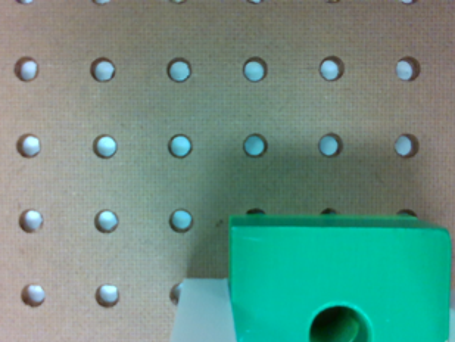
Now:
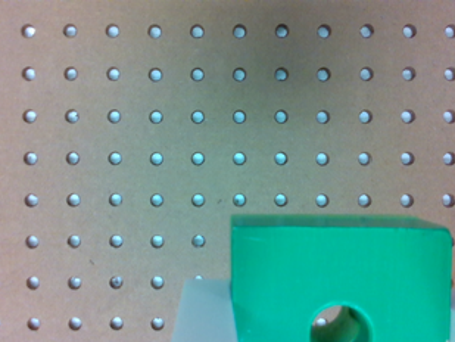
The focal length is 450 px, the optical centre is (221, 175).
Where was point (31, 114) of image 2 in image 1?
out of view
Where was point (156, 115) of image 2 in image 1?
[105, 68]
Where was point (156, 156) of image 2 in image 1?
[106, 143]
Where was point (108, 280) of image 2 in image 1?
out of view
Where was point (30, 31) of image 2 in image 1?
out of view
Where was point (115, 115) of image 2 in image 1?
[30, 68]
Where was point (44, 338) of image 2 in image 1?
out of view
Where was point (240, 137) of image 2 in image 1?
[257, 107]
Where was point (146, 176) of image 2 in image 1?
[87, 177]
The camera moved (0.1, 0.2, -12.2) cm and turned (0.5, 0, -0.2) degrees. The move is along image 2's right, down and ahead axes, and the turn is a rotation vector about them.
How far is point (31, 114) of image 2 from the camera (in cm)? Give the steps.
In image 1: out of view, so can't triangulate
Depth ≈ 27.4 cm
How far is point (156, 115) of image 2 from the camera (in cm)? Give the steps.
In image 1: (105, 68)
Lens distortion: small
Without the rotation = (105, 68) rotated by (-0.5, 0, 0.2) degrees = (106, 72)
Parallax in x = 106 - 156 = -50 px
Pixels from centre = 106 - 221 = -115 px
Depth = (focal length × move right - pixels from centre × move ahead) / parallax = (450 × 0.1 - (-115) × (-12.2)) / (-50) = (45 - 1403) / (-50) = -1358 / (-50) = 27.2 cm
